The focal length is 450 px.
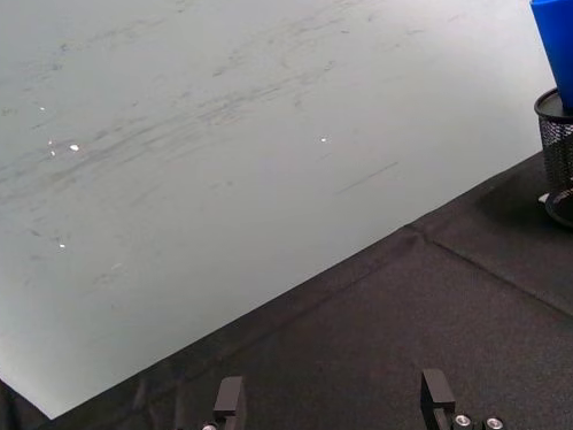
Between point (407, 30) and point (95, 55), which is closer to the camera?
point (95, 55)

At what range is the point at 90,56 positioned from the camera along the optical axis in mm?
587

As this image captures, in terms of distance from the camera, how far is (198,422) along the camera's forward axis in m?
0.341

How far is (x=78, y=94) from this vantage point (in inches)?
23.54

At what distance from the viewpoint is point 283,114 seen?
0.668m

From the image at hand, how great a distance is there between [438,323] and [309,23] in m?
0.475

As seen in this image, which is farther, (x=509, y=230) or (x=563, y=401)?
(x=509, y=230)

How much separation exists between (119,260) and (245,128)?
0.874 ft

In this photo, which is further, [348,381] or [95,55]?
[95,55]

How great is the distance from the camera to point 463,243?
0.397 metres

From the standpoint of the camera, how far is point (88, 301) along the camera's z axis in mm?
687

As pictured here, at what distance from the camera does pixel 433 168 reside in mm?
760

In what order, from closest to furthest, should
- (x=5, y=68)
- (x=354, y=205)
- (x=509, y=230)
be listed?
(x=509, y=230) → (x=5, y=68) → (x=354, y=205)

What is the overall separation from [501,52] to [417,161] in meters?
0.228

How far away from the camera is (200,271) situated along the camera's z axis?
71.5 centimetres

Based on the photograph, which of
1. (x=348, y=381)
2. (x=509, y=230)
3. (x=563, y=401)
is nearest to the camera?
(x=563, y=401)

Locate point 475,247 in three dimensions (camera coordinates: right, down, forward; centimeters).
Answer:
(16.4, 2.8, 38.3)

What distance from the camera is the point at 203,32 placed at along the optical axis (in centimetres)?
60.9

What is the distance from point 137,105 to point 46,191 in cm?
16.8

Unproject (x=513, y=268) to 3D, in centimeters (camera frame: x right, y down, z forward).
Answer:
(17.8, 4.2, 34.2)

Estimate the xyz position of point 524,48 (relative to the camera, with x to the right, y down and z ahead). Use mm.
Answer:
(402, -281, 733)

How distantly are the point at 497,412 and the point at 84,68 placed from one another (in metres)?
0.590

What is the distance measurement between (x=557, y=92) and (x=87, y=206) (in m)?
0.583
